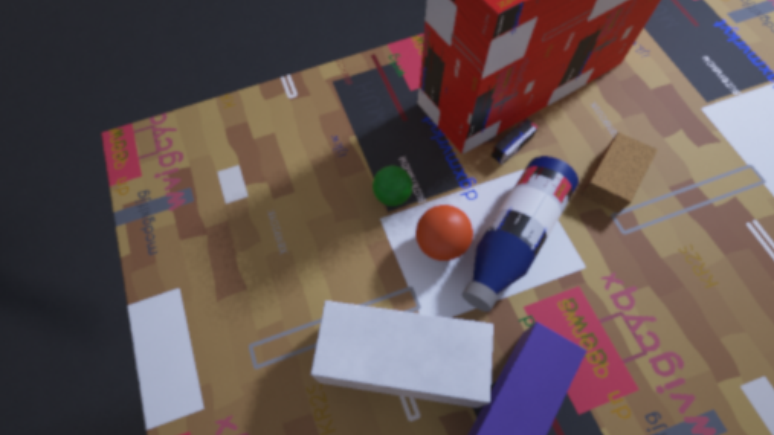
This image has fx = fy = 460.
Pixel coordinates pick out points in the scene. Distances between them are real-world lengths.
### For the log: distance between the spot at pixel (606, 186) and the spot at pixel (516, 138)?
10.5 centimetres

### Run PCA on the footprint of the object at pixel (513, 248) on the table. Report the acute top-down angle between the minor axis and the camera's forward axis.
57 deg

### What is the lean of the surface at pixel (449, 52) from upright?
0 deg

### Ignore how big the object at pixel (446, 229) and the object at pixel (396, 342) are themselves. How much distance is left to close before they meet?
6.5 centimetres

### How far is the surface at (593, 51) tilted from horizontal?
90 deg

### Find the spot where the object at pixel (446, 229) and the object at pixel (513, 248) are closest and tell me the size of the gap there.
0.6 centimetres

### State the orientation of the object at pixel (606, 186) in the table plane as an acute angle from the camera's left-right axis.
57 deg

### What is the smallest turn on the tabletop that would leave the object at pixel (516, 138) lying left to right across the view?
44 deg

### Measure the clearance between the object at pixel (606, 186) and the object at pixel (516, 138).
7.5 centimetres

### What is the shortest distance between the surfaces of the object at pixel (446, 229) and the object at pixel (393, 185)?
2.8 centimetres

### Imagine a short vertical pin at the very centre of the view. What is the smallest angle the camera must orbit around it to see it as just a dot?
27 deg

